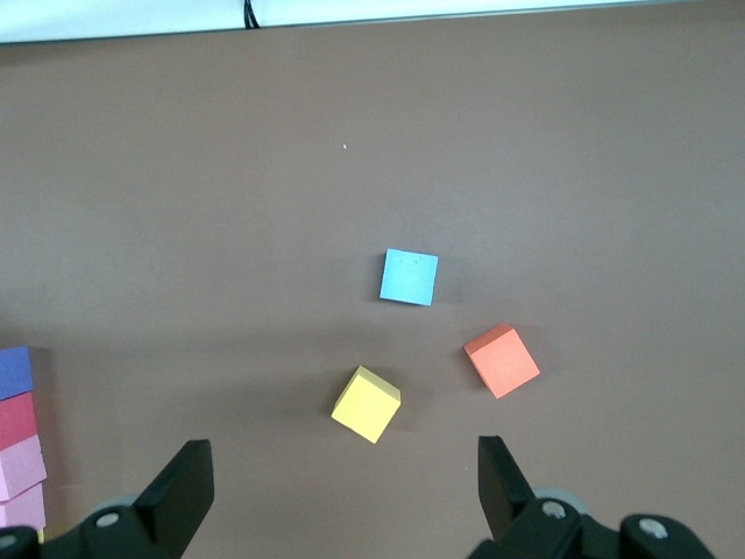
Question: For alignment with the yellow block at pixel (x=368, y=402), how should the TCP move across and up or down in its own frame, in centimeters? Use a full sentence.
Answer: The sideways and vertical offset from the gripper's axis to the yellow block at pixel (x=368, y=402) is 0.6 centimeters to the right and 12.6 centimeters down.

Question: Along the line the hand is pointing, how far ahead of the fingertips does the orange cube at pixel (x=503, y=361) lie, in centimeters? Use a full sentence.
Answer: Only counting the approach direction, the orange cube at pixel (x=503, y=361) is forward of the fingertip plane by 36.7 centimeters.

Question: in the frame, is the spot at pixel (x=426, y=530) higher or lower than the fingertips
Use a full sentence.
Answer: The spot at pixel (x=426, y=530) is lower in the frame.

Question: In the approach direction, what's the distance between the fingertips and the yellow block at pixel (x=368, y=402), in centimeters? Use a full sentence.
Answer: The fingertips would come level with the yellow block at pixel (x=368, y=402) after a forward move of 35.8 centimeters.

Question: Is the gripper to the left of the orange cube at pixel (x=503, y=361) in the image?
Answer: Yes

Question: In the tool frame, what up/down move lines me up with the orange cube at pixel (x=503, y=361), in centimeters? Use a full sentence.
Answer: The up/down move of the end effector in its own frame that lines it up with the orange cube at pixel (x=503, y=361) is 7.9 centimeters down.

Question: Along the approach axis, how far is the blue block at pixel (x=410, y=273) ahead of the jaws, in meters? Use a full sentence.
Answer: Looking down the gripper's axis, the fingertips are behind the blue block at pixel (x=410, y=273) by 0.375 meters.

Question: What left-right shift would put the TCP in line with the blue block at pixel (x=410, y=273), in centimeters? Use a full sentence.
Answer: The lateral move that lines the hand up with the blue block at pixel (x=410, y=273) is 5.6 centimeters to the right.

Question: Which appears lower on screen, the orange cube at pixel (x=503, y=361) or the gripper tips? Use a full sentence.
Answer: In the picture, the gripper tips appear lower than the orange cube at pixel (x=503, y=361).

